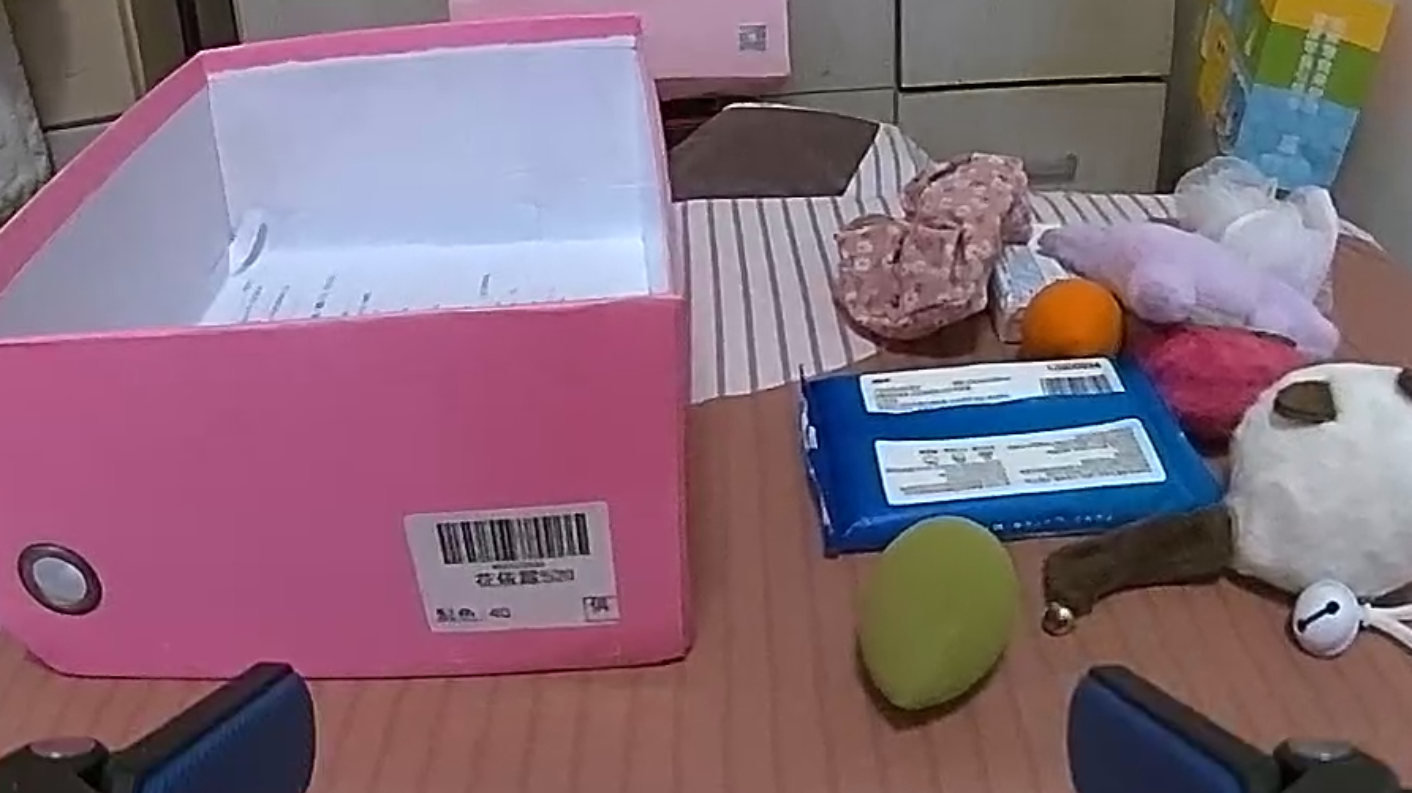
**Is the green egg-shaped sponge farther from the left or right edge of the photo?**
Left

**If you covered the left half of this photo with your hand, would most of the pink box @ x=328, y=370 still be visible?**
No

**From the camera's view, does putting your hand on the right side of the pink plush @ x=1205, y=376 and pushing move the pink plush @ x=1205, y=376 toward the green egg-shaped sponge?**
Yes

**Where should a robot be, right or left of the pink plush @ x=1205, y=376, to push it away from the side edge of the picture it's nearest?**
Right

